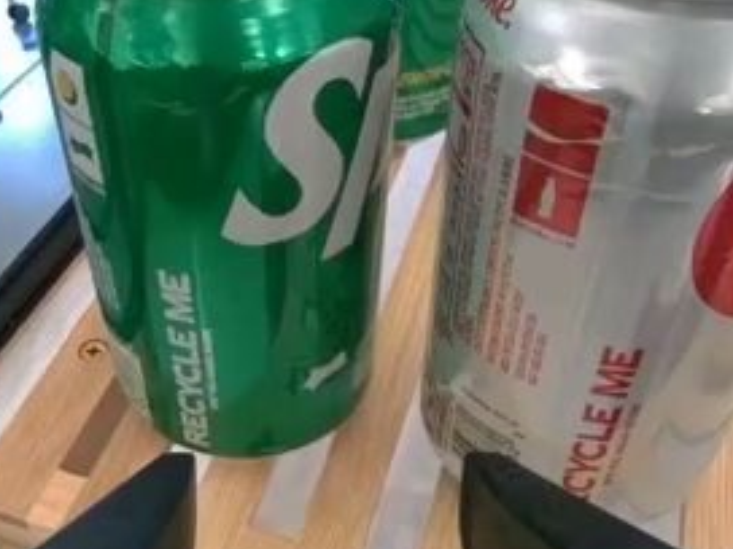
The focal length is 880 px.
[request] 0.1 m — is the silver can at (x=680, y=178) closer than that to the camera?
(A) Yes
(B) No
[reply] (B)
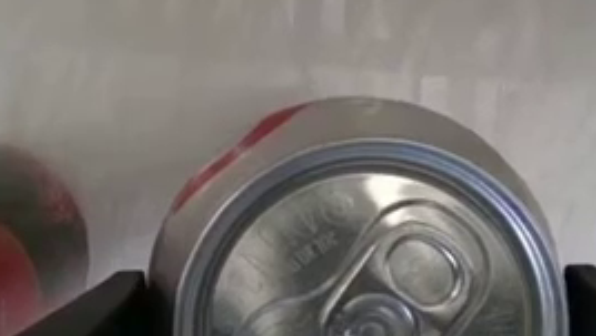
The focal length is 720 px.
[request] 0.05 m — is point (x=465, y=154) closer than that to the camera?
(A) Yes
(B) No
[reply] (B)
